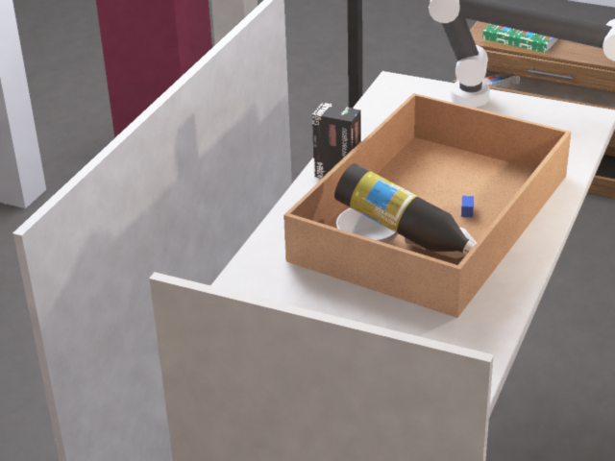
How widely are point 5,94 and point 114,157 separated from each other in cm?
157.2

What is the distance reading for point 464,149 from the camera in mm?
2925

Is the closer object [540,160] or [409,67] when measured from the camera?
[540,160]

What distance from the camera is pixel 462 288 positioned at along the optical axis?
238.1 cm

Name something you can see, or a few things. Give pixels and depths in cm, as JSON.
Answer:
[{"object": "block", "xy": [467, 206], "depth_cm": 267.2}, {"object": "box", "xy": [333, 135], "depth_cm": 276.4}]

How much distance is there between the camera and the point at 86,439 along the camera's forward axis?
276.8 cm

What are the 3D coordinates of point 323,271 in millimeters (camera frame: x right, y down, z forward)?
(33, 85, 2533)

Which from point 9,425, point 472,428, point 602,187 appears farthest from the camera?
point 602,187

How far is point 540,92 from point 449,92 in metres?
1.27

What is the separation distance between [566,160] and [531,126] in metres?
0.11

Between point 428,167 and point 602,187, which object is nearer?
point 428,167

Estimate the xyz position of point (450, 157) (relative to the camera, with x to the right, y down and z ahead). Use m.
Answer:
(0.342, -0.176, 2.903)

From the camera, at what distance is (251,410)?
2360mm

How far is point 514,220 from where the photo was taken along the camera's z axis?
2.56m

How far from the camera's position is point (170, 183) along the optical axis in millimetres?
2896

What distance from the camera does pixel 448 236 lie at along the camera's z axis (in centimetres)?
245.5

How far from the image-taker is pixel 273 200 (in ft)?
11.57

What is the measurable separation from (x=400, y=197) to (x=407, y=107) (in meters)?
0.47
